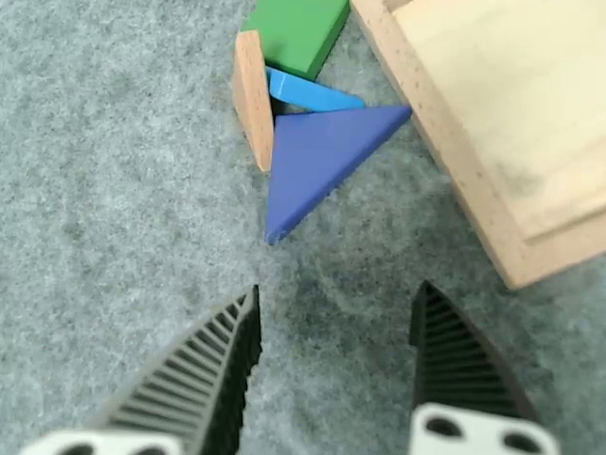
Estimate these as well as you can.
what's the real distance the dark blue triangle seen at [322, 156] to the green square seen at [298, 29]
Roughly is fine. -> About 48 millimeters.
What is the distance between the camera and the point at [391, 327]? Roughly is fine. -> About 129 millimeters.
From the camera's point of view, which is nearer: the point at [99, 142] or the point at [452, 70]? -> The point at [452, 70].
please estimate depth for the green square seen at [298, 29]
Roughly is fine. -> About 151 millimeters.
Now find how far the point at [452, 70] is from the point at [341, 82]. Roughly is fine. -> About 36 millimeters.
